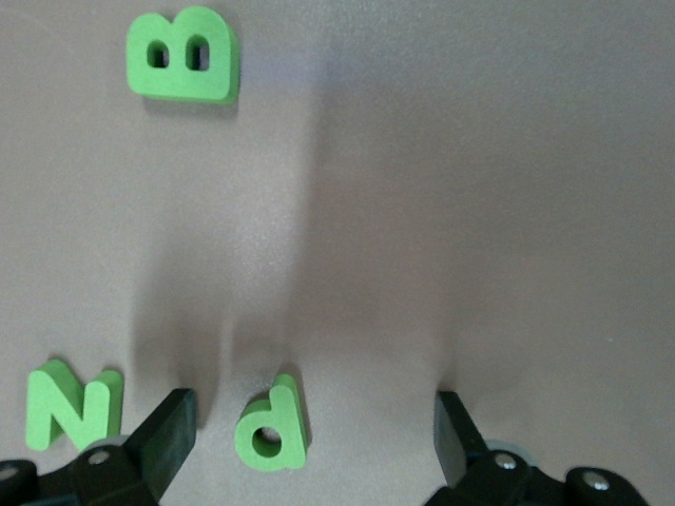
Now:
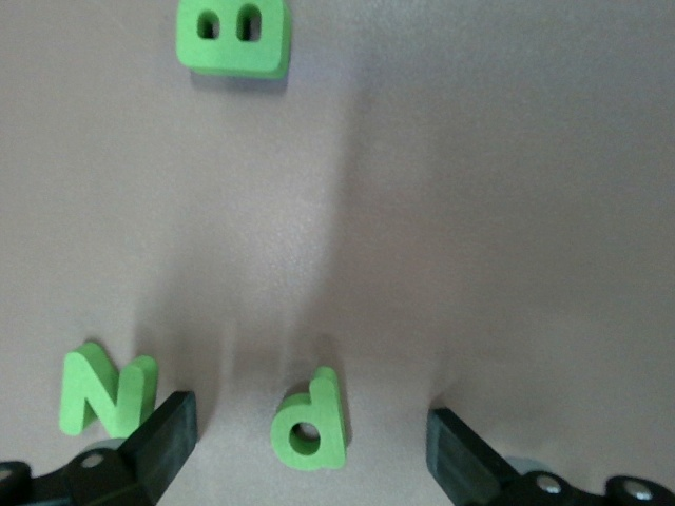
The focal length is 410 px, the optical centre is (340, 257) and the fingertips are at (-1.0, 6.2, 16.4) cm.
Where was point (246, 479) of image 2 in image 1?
[213, 482]
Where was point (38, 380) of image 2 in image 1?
[2, 397]
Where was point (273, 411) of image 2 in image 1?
[237, 418]
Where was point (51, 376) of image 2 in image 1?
[15, 394]
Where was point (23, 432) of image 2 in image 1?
out of view
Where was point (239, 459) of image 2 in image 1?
[206, 463]
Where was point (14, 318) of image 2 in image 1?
out of view
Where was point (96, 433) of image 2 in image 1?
[64, 447]
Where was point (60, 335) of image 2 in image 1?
[23, 354]
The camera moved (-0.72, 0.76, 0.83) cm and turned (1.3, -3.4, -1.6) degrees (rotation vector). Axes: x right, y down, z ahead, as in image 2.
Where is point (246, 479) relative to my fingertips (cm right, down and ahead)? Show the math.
In image 1: (213, 482)
Lens distortion: small
Corrected for the turn = (213, 482) rotated by (-1.3, 3.4, 1.6) degrees = (232, 487)
Parallax in x = 232 − 246 = -14 px
Pixels from centre = 232 − 340 = -108 px
Depth = (focal length × move right − pixels from centre × move ahead) / parallax = (410 × (-0.72) − (-108) × 0.83) / (-14) = (-295.2 − (-89.64)) / (-14) = -205.56 / (-14) = 14.7 cm
Right of the camera = (x − centre x) × depth / focal length = (246 − 340) × 14.7 / 410 = -3.4 cm
Down from the camera = (y − centre y) × depth / focal length = (479 − 257) × 14.7 / 410 = 8.0 cm
From the fingertips = (right, down, depth) − fingertips = (-3.4, 8.0, 14.7) − (-1.0, 6.2, 16.4) = (-2.4, 1.8, -1.7) cm
Between the fingers? maybe
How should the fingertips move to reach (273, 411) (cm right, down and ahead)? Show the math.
In image 1: (237, 418)
Lens distortion: small
Corrected for the turn = (237, 418) rotated by (-1.3, 3.4, 1.6) degrees = (257, 424)
Parallax in x = 257 − 273 = -16 px
Pixels from centre = 257 − 340 = -83 px
Depth = (focal length × move right − pixels from centre × move ahead) / parallax = (410 × (-0.72) − (-83) × 0.83) / (-16) = (-295.2 − (-68.89)) / (-16) = -226.31 / (-16) = 14.1 cm
Right of the camera = (x − centre x) × depth / focal length = (273 − 340) × 14.1 / 410 = -2.3 cm
Down from the camera = (y − centre y) × depth / focal length = (411 − 257) × 14.1 / 410 = 5.3 cm
From the fingertips = (right, down, depth) − fingertips = (-2.3, 5.3, 14.1) − (-1.0, 6.2, 16.4) = (-1.3, -0.9, -2.3) cm
Between the fingers? maybe
